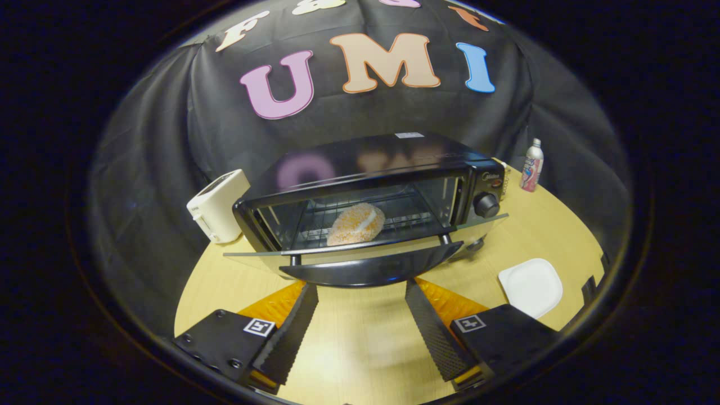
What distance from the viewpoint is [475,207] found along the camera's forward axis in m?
0.20

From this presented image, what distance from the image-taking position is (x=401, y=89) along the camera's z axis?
19.23 inches

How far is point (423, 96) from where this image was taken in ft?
1.66

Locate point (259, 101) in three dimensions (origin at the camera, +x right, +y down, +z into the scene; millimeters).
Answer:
(-382, -453, 475)

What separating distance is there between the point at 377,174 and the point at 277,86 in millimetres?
619

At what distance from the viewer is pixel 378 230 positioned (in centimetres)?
23.7

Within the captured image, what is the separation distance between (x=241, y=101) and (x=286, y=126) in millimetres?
246

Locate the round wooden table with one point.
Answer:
[360,349]

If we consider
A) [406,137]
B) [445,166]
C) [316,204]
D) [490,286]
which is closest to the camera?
[445,166]

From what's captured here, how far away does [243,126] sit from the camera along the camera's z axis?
0.53 m

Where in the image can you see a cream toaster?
[218,205]

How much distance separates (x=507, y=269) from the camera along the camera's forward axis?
0.737ft

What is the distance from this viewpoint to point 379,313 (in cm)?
22.2

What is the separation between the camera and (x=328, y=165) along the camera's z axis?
21.6cm

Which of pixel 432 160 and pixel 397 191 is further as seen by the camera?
pixel 397 191

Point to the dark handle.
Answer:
[371, 270]

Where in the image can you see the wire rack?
(404,220)

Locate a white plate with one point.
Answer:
[531, 287]

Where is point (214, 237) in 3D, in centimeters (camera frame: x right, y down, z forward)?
(-37.8, 8.0, 34.5)

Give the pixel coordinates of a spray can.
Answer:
(532,166)

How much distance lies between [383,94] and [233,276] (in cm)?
72.6

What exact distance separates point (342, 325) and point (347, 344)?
0.04 meters

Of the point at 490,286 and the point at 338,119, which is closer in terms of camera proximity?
the point at 490,286
